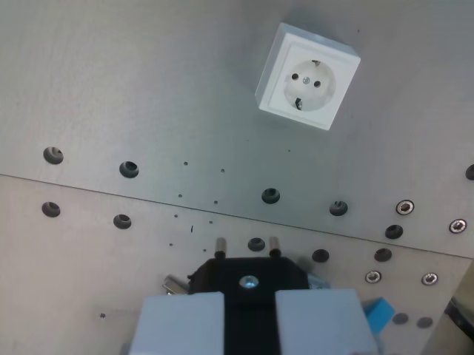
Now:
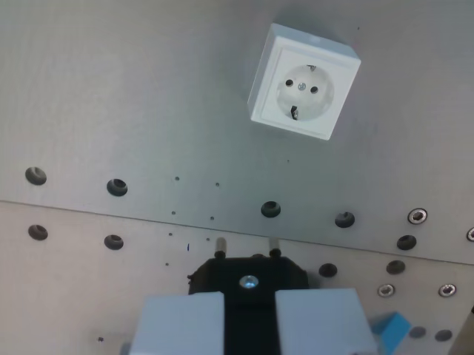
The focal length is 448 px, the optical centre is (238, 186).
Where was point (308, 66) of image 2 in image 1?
[313, 62]
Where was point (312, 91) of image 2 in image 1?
[316, 85]
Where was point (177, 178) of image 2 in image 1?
[185, 163]
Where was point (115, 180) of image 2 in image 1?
[127, 163]
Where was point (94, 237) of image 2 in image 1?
[104, 215]
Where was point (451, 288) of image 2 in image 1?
[433, 277]
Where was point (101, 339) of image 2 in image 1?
[103, 315]
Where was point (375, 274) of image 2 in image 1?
[364, 261]
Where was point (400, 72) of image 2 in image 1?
[394, 73]
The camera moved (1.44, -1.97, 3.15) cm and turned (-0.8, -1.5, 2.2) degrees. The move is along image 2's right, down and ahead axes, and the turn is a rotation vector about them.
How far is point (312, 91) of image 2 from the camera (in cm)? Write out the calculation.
In image 1: (316, 85)
Lens distortion: small
Corrected for the turn = (316, 85) rotated by (0.8, 1.5, -2.2) degrees = (324, 75)
Parallax in y = 75 − 91 = -16 px
Pixels from centre = 75 − 186 = -111 px
Depth = (focal length × move down − pixels from centre × move ahead) / parallax = (448 × (-1.97) − (-111) × 3.15) / (-16) = (-882.56 − (-349.65)) / (-16) = -532.91 / (-16) = 33.3 cm
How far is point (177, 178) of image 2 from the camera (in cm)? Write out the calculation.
In image 1: (185, 163)
Lens distortion: small
Corrected for the turn = (185, 163) rotated by (0.8, 1.5, -2.2) degrees = (196, 159)
Parallax in x = 196 − 177 = 19 px
Pixels from centre = 196 − 238 = -42 px
Depth = (focal length × move right − pixels from centre × move ahead) / parallax = (448 × 1.44 − (-42) × 3.15) / 19 = (645.12 − (-132.3)) / 19 = 777.42 / 19 = 40.9 cm
